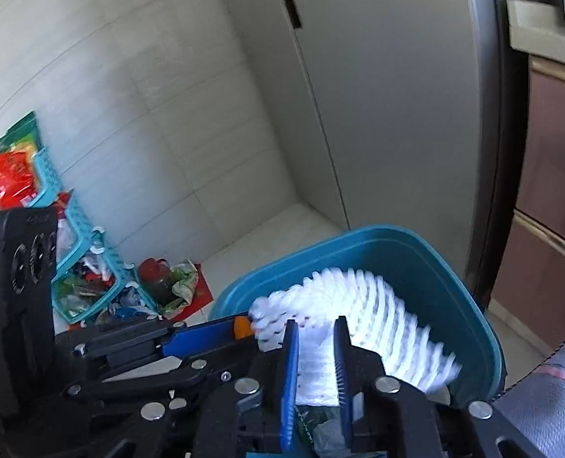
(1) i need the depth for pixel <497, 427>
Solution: 1.9 inches
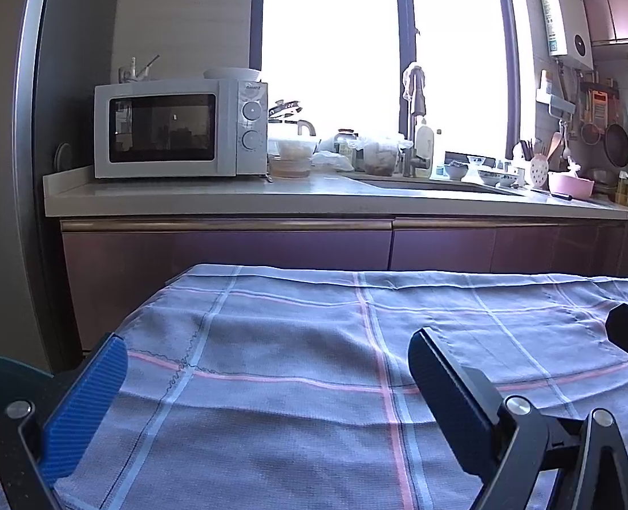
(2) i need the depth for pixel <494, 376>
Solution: 11.1 inches
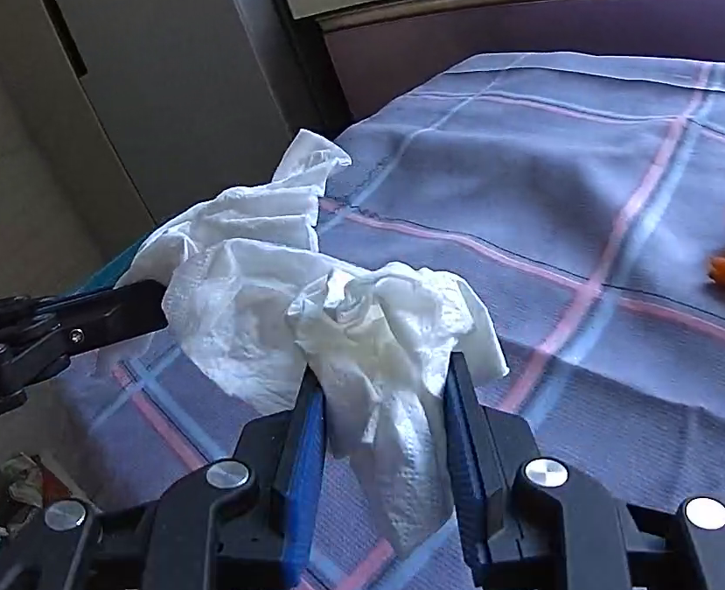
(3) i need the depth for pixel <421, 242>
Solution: 10.8 inches
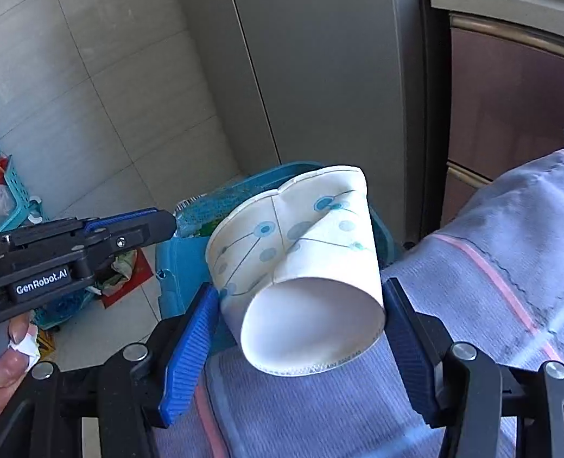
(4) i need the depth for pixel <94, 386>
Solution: 2.8 inches
